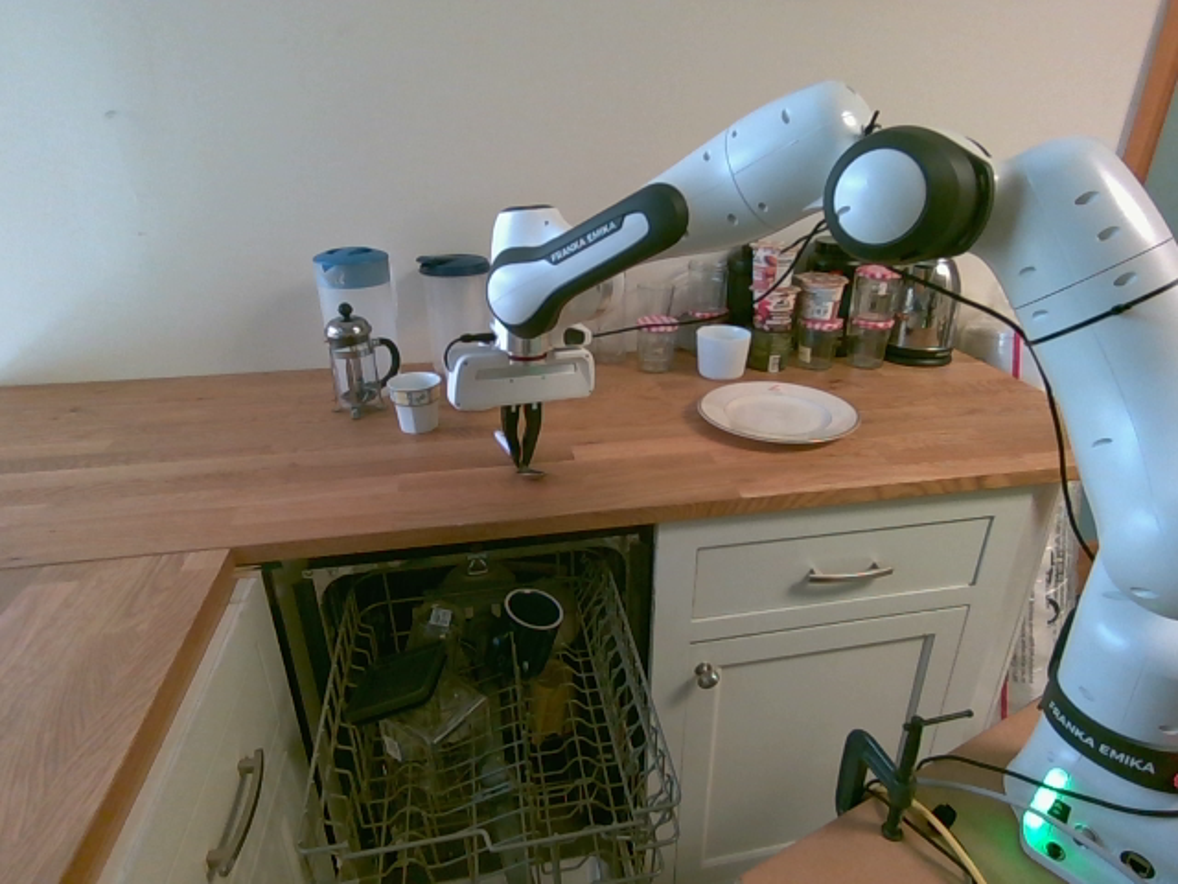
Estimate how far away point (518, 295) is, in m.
0.788
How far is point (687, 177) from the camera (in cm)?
69.9
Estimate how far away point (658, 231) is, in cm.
70.2
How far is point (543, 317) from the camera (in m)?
0.793
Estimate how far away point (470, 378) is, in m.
0.950
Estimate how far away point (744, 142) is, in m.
0.671
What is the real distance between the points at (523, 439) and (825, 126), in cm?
57.0
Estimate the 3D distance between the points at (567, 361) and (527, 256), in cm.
23.9
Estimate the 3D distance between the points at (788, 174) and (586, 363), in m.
0.415
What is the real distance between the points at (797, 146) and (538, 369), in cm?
45.4
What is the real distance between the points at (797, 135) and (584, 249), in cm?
22.4
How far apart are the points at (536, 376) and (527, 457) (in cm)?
12.2
